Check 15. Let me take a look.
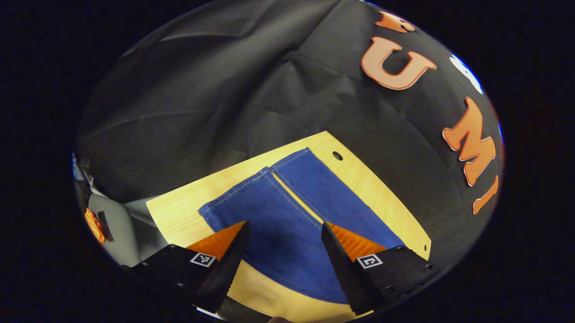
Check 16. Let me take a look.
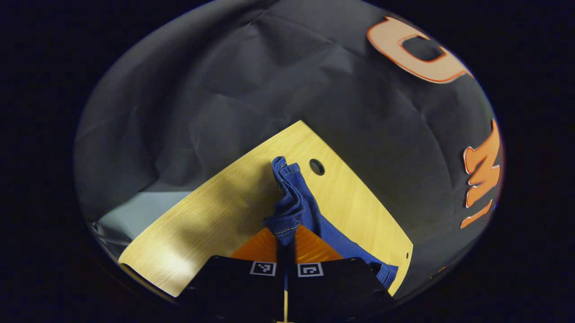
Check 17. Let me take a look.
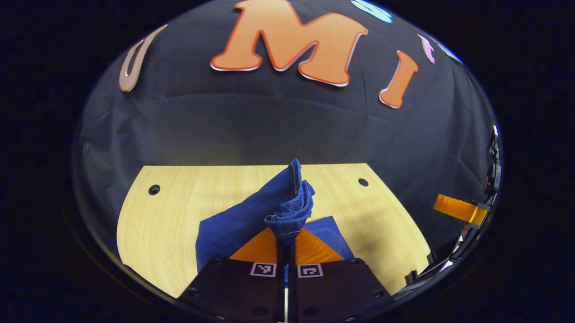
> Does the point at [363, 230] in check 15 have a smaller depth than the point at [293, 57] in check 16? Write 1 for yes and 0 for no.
0
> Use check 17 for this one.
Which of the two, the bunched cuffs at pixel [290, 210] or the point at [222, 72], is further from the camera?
the point at [222, 72]
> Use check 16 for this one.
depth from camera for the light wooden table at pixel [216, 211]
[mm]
182 millimetres
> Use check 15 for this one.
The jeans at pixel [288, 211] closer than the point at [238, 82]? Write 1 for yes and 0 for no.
1
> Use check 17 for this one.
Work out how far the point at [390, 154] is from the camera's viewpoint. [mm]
683 millimetres
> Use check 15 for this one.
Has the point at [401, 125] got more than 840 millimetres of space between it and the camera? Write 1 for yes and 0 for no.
0
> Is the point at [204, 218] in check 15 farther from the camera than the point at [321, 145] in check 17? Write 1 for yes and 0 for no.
0
